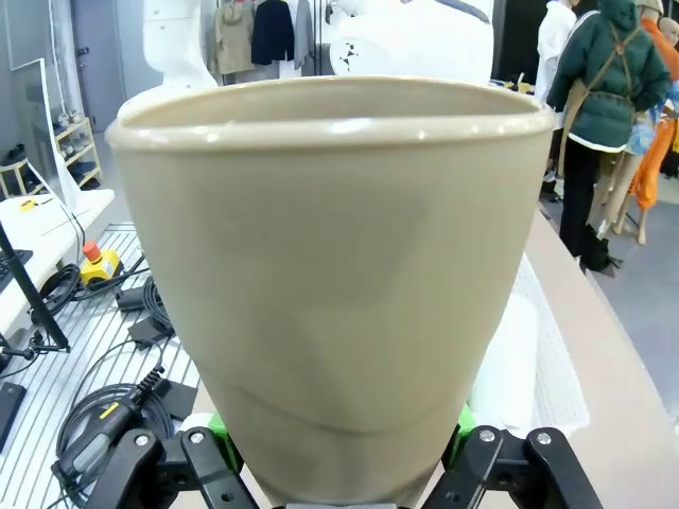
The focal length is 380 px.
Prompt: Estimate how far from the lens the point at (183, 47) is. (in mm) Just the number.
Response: 566

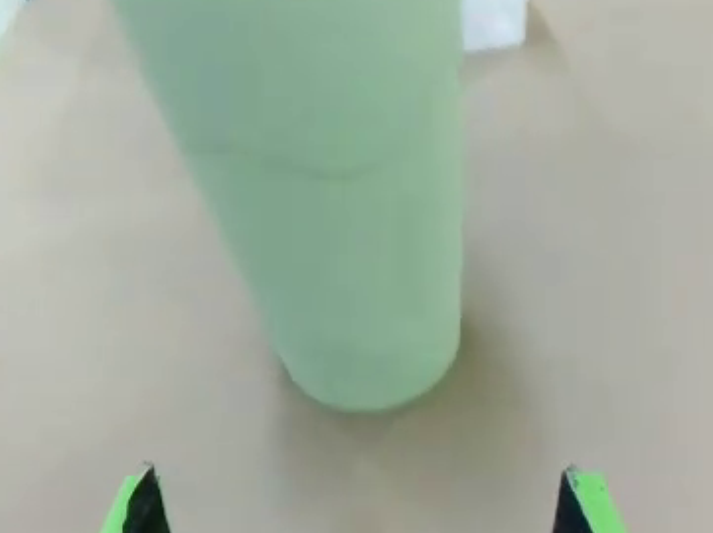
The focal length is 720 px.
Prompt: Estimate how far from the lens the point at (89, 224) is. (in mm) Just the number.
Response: 342

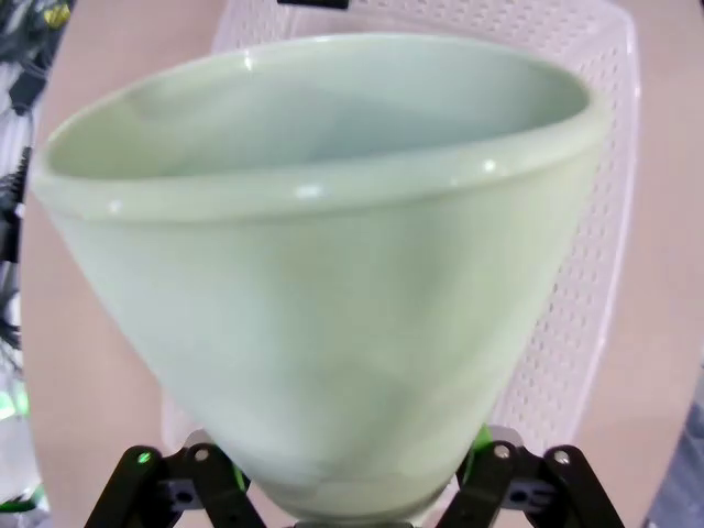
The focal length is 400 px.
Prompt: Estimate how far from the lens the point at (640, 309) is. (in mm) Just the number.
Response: 242

